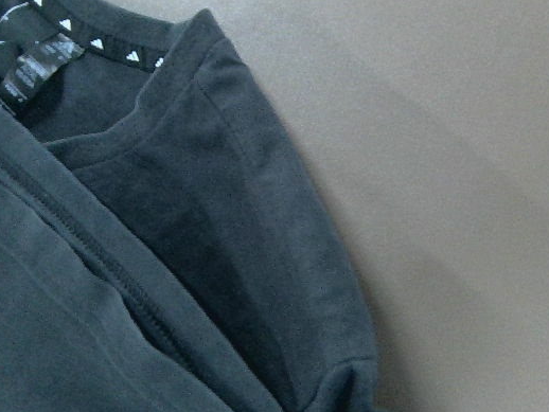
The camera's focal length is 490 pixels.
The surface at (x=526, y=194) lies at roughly 197 millimeters from the camera.
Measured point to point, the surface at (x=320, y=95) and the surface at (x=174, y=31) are 74 millimeters apart.
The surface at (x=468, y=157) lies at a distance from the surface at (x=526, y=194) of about 27 millimeters.
